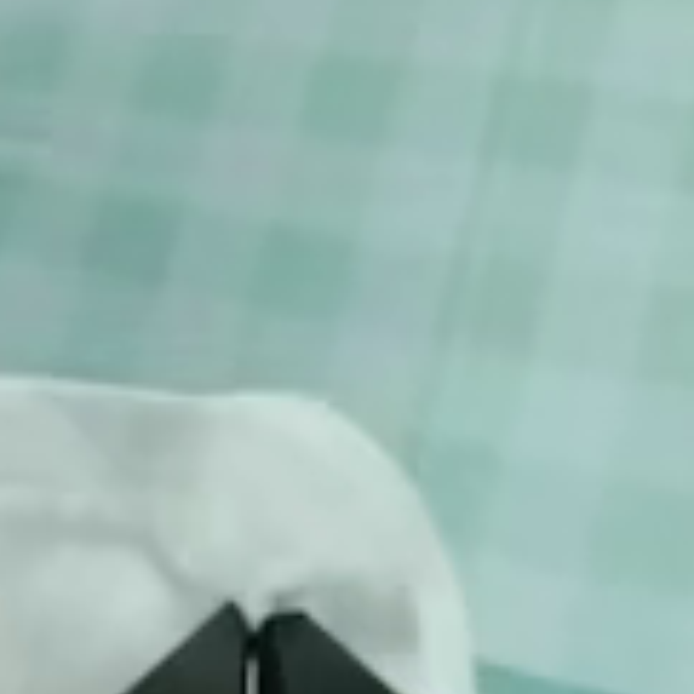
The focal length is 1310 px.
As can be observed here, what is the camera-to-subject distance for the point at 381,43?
0.587 metres

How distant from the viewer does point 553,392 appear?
53.0 centimetres

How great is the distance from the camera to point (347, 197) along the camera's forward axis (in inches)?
22.33

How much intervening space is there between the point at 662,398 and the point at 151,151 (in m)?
0.246

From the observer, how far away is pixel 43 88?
0.612 metres

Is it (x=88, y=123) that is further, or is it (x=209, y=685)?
(x=88, y=123)

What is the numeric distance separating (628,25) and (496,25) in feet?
0.180

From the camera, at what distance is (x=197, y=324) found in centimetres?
56.3

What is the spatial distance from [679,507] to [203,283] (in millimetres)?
216

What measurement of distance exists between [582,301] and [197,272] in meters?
0.163

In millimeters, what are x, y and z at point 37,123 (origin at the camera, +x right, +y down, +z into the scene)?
(-144, -105, 607)

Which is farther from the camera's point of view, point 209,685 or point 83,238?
point 83,238

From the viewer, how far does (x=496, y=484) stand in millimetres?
523

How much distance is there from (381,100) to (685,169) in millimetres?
131

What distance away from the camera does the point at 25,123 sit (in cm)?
60.8

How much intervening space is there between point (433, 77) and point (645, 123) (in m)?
0.091

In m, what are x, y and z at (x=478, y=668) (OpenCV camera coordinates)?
(0.050, 0.122, 0.502)

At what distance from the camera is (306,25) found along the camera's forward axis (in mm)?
596

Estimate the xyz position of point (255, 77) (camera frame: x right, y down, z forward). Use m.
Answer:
(-0.042, -0.121, 0.593)

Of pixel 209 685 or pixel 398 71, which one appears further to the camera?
pixel 398 71

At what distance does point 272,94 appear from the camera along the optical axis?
0.589 meters
